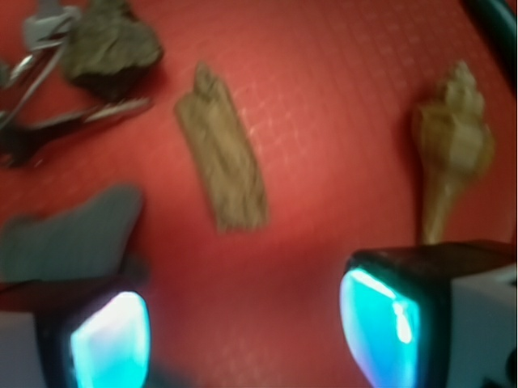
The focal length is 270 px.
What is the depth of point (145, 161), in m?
0.11
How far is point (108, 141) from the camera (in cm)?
10.7
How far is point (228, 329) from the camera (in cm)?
11.5
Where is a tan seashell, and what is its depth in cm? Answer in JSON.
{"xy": [454, 141], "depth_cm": 9.2}
